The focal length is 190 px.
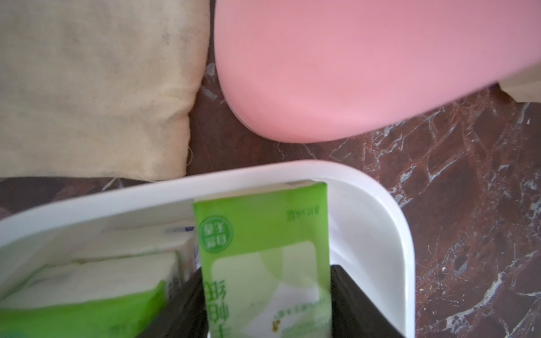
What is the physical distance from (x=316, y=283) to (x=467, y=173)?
0.201m

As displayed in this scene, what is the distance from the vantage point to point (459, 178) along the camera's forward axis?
17.4 cm

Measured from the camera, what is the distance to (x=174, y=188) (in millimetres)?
54

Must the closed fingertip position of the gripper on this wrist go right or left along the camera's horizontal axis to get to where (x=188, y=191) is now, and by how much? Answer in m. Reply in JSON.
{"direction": "left", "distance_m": 0.024}

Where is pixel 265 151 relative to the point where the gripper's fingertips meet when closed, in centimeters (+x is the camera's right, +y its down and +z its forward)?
(-0.3, -6.1, 3.0)

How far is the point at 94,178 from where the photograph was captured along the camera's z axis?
0.338 feet

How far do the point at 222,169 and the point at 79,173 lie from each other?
7.1 centimetres

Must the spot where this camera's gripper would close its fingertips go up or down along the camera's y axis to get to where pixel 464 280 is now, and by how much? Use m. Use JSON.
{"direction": "down", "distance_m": 0.058}

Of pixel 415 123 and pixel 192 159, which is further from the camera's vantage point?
pixel 415 123

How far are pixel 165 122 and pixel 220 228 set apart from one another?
6.7 cm

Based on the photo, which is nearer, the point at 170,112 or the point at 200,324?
the point at 200,324

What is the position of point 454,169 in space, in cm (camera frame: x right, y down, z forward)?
(16.8, 0.1, 17.1)

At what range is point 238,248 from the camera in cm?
6.5

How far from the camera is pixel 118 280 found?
0.068 metres

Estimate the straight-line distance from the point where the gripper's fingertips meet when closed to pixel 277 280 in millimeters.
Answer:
30

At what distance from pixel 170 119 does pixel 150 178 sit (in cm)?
3.2

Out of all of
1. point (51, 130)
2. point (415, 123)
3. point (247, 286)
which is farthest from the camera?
point (415, 123)

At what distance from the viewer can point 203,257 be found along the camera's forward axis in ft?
0.208

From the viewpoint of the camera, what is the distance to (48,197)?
9.9 centimetres

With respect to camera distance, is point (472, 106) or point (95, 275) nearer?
point (95, 275)

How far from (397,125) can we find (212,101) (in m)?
0.140

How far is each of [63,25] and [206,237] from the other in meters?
0.115

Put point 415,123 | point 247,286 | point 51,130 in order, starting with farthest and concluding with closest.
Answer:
point 415,123, point 51,130, point 247,286

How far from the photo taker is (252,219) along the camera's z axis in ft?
0.217

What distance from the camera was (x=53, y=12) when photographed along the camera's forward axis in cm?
8.6

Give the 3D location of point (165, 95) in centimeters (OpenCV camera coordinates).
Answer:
(-5.5, -3.6, 9.9)

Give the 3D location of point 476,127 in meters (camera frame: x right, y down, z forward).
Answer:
(0.188, -0.035, 0.171)
